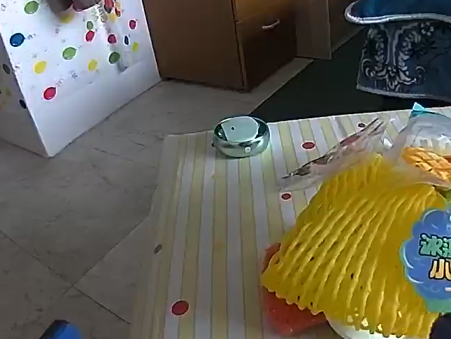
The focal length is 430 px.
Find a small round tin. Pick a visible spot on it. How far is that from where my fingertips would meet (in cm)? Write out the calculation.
Where the fingertips would meet: pixel (253, 318), depth ≈ 13.1 cm
Small round tin: pixel (242, 136), depth ≈ 50.0 cm
Forward = object depth − fingertip depth = 50.0 − 13.1 = 36.9 cm
Right of the fingertips ≈ -1.4 cm
Down from the fingertips ≈ -11.7 cm
Total distance = √(forward² + right² + down²) = √(36.9² + (-1.4)² + (-11.7)²) = 38.7 cm
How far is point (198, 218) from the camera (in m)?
0.432
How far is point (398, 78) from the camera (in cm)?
70.3
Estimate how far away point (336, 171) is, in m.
0.315
